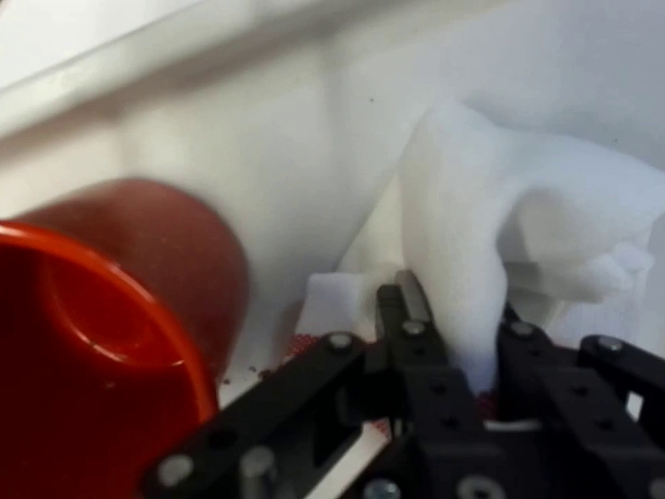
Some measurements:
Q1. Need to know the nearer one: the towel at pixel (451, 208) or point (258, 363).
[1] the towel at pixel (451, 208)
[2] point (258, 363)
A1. 1

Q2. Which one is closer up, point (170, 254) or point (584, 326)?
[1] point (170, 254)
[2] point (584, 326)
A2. 1

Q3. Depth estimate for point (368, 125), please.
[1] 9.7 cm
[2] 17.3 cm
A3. 2

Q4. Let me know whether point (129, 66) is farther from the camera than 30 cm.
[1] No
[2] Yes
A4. 1

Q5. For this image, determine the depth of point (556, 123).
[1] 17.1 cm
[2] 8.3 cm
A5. 1

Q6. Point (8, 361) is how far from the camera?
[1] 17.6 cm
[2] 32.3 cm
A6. 1

